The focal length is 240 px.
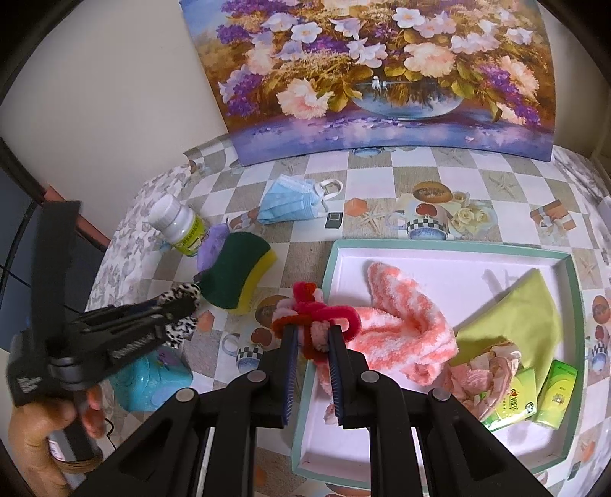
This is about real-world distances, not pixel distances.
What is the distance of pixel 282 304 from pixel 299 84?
326 mm

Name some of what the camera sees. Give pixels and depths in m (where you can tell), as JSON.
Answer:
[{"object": "tabletop", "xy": [382, 180], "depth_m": 0.292}, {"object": "face mask", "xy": [290, 203], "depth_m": 0.284}, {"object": "tray", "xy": [439, 275], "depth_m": 0.213}, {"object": "sponge", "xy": [237, 279], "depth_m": 0.259}, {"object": "coral-and-white fluffy sock", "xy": [397, 329], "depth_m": 0.174}, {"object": "lime-green cloth", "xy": [512, 325]}]

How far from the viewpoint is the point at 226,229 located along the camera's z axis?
29.5 centimetres

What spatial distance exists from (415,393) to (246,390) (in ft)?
0.190

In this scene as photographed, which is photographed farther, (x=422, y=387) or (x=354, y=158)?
(x=354, y=158)

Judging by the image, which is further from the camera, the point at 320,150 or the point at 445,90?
the point at 320,150

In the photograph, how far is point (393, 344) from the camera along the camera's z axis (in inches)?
6.18

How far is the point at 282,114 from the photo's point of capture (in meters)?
0.317

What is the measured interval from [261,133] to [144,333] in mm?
362

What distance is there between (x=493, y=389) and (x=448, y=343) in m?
0.054

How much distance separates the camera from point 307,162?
356 mm

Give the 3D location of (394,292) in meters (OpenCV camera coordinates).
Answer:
(0.072, 0.020, 0.190)

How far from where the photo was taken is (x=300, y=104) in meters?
0.298

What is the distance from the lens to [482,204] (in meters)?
0.229

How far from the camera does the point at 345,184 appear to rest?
308 mm

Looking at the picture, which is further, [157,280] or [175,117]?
[175,117]

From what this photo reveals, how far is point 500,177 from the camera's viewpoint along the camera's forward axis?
23.4cm

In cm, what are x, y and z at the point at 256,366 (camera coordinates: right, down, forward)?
(-5.7, 10.5, 23.5)
